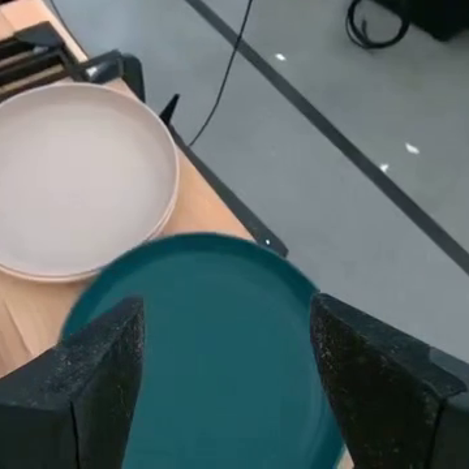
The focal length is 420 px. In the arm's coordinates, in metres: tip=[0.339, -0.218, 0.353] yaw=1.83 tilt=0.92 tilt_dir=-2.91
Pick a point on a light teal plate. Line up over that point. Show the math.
Light teal plate: pixel (231, 411)
Where the gripper would land: (200, 423)
Gap right in the image ~ 0.022 m
Gap up in the image ~ 0.008 m
Image right, in the arm's axes = (cos(yaw), sin(yaw)) = (cos(1.83), sin(1.83)) = (-0.256, 0.967)
Image up, in the arm's axes = (-sin(yaw), cos(yaw)) = (-0.967, -0.256)
Move = gap right * image right + gap up * image up = 0.022 * (-0.256, 0.967) + 0.008 * (-0.967, -0.256) = (-0.013, 0.019) m
Goal = tip + move = (0.339, -0.218) + (-0.013, 0.019) = (0.326, -0.199) m
Distance to move = sqrt((-0.013)**2 + 0.019**2) = 0.023 m
Already lined up (within 0.02 m)? 0.023 >= 0.02, so no
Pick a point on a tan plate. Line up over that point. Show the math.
Tan plate: pixel (63, 173)
Where the gripper would land: (200, 423)
Gap right in the image ~ -0.125 m
Gap up in the image ~ 0.212 m
Image right, in the arm's axes = (cos(yaw), sin(yaw)) = (cos(1.83), sin(1.83)) = (-0.256, 0.967)
Image up, in the arm's axes = (-sin(yaw), cos(yaw)) = (-0.967, -0.256)
Move = gap right * image right + gap up * image up = -0.125 * (-0.256, 0.967) + 0.212 * (-0.967, -0.256) = (-0.173, -0.175) m
Goal = tip + move = (0.339, -0.218) + (-0.173, -0.175) = (0.166, -0.393) m
Distance to move = sqrt((-0.173)**2 + (-0.175)**2) = 0.246 m
Already lined up (within 0.02 m)? 0.246 >= 0.02, so no
